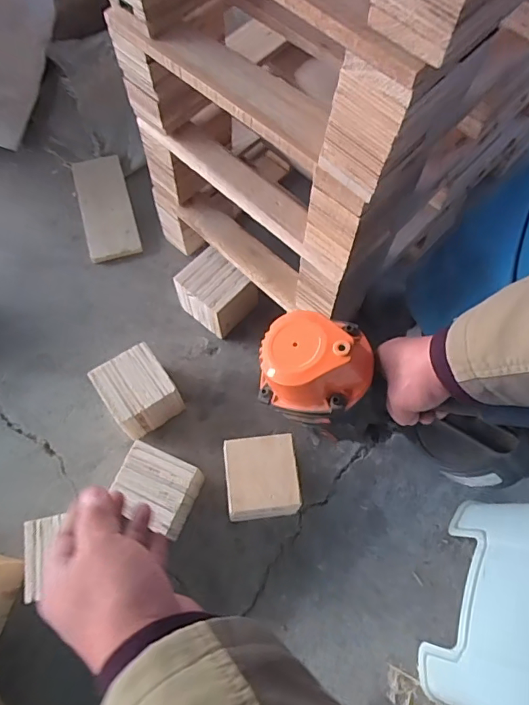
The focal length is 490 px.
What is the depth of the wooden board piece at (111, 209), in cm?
89.2
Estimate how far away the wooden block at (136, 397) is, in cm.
71.6
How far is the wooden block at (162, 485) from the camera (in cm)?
65.9
